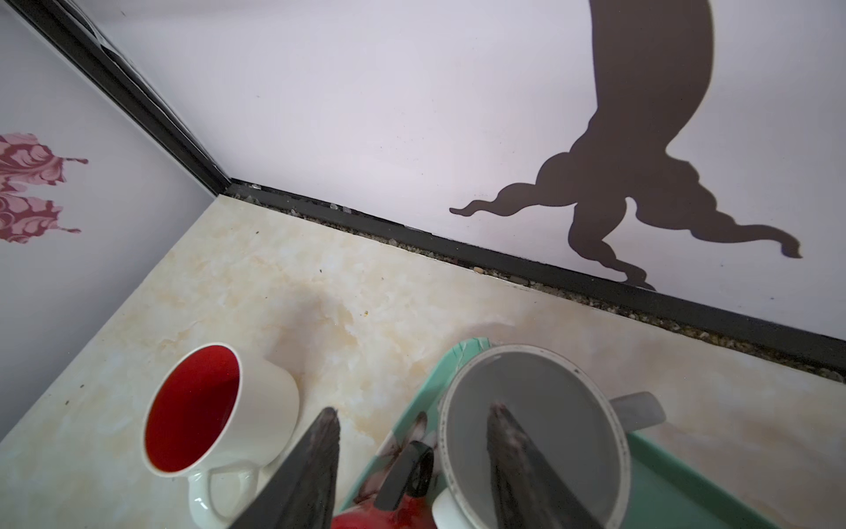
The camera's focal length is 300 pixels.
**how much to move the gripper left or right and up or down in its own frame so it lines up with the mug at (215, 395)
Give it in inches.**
left: 6.9, down: 5.3

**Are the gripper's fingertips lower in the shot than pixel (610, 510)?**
no

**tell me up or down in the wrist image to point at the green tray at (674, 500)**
down

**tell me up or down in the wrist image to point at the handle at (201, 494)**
down

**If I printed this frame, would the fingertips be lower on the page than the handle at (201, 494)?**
no

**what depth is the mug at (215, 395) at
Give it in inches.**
10.3

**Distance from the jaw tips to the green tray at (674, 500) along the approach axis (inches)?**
1.6

